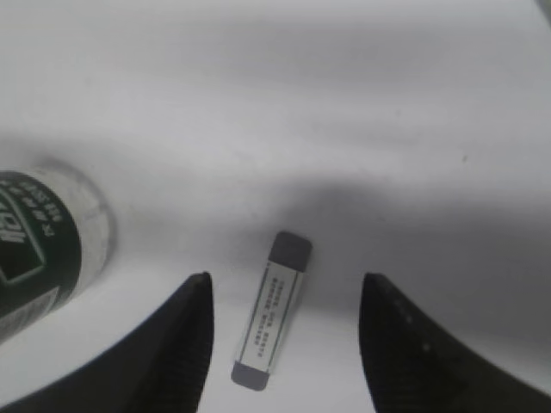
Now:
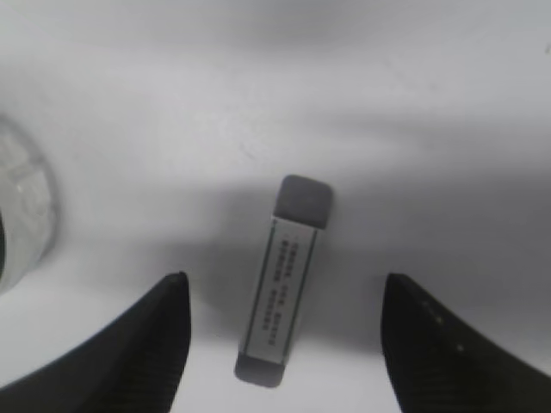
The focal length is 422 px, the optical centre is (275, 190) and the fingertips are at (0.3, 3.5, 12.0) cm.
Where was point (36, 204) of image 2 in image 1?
[101, 238]
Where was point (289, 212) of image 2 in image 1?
[279, 258]
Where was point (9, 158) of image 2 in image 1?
[87, 204]
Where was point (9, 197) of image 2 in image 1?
[86, 230]
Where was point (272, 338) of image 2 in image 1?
[261, 352]
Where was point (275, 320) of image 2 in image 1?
[263, 338]
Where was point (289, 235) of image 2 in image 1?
[278, 274]
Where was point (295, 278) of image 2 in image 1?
[281, 307]
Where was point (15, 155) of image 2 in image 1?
[90, 201]
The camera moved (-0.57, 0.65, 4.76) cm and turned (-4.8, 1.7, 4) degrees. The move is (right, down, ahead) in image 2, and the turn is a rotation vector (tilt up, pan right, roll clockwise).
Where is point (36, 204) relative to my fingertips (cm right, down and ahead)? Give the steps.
Same point in image 1: (101, 238)
Lens distortion: small
Corrected for the turn = (101, 238) rotated by (4.8, -1.7, -4) degrees = (90, 215)
Parallax in x = 90 − 36 = 54 px
Pixels from centre = 90 − 275 = -185 px
Depth = (focal length × move right − pixels from centre × move ahead) ÷ parallax = (422 × (-0.57) − (-185) × 4.76) ÷ 54 = (-240.54 − (-880.6)) ÷ 54 = 640.06 ÷ 54 = 11.9 cm
Right of the camera = (x − centre x) × depth ÷ focal length = (36 − 275) × 11.9 ÷ 422 = -6.7 cm
Down from the camera = (y − centre y) × depth ÷ focal length = (204 − 190) × 11.9 ÷ 422 = 0.4 cm
From the fingertips = (right, down, depth) − fingertips = (-6.7, 0.4, 11.9) − (0.3, 3.5, 12.0) = (-7.0, -3.1, -0.1) cm
Would the fingertips close on that exact spot? no
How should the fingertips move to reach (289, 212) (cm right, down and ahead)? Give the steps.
Same point in image 1: (279, 258)
Lens distortion: small
Corrected for the turn = (279, 258) rotated by (4.8, -1.7, -4) degrees = (270, 222)
Parallax in x = 270 − 289 = -19 px
Pixels from centre = 270 − 275 = -5 px
Depth = (focal length × move right − pixels from centre × move ahead) ÷ parallax = (422 × (-0.57) − (-5) × 4.76) ÷ (-19) = (-240.54 − (-23.8)) ÷ (-19) = -216.74 ÷ (-19) = 11.4 cm
Right of the camera = (x − centre x) × depth ÷ focal length = (289 − 275) × 11.4 ÷ 422 = 0.4 cm
Down from the camera = (y − centre y) × depth ÷ focal length = (212 − 190) × 11.4 ÷ 422 = 0.6 cm
From the fingertips = (right, down, depth) − fingertips = (0.4, 0.6, 11.4) − (0.3, 3.5, 12.0) = (0.1, -2.9, -0.6) cm
Would the fingertips close on that exact spot? no
